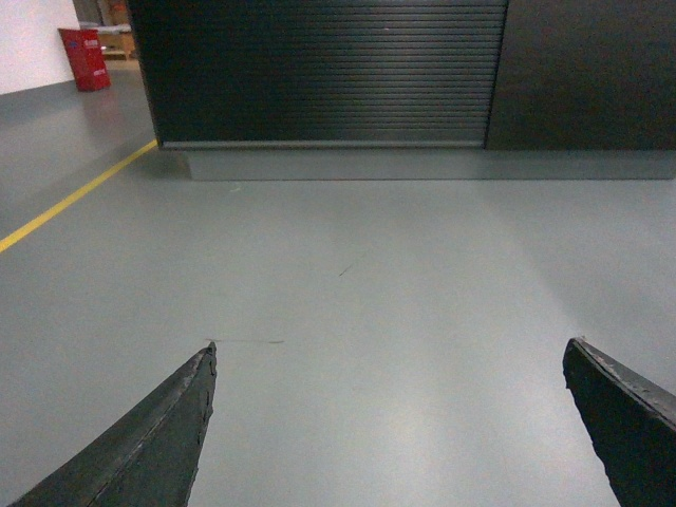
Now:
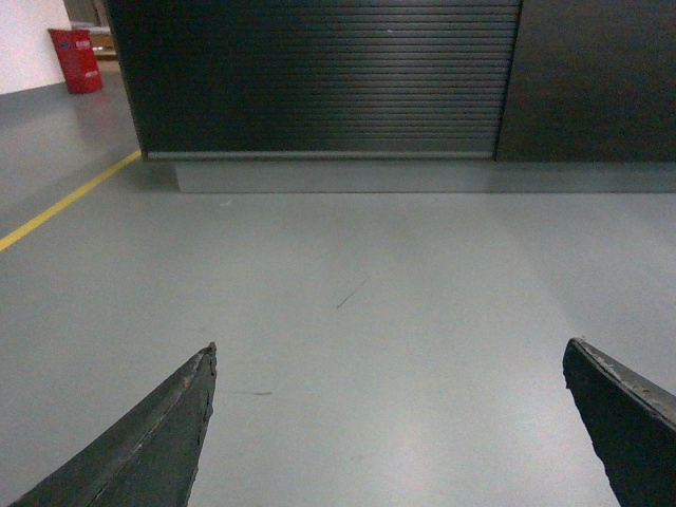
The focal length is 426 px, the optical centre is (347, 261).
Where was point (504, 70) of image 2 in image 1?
[492, 64]
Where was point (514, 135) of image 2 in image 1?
[503, 125]
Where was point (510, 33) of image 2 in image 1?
[497, 30]
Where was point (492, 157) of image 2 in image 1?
[482, 146]
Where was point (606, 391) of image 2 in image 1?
on the gripper
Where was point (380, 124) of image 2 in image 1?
[379, 115]
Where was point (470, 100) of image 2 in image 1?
[461, 93]
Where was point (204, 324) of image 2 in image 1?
[220, 290]
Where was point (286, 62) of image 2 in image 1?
[292, 58]
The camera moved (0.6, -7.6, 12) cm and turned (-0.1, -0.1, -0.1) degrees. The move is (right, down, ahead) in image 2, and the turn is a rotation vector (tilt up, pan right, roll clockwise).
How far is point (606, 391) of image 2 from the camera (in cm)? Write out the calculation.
In image 1: it moves with the camera, so can't triangulate
Estimated depth ≈ 8.5 cm
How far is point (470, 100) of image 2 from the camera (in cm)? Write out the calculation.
In image 1: (461, 93)
Lens distortion: small
Without the rotation = (461, 93) rotated by (0.1, 0.1, 0.1) degrees = (462, 92)
Parallax in x = 462 − 470 = -8 px, too small to triangulate
Estimated depth ≈ 148.7 cm
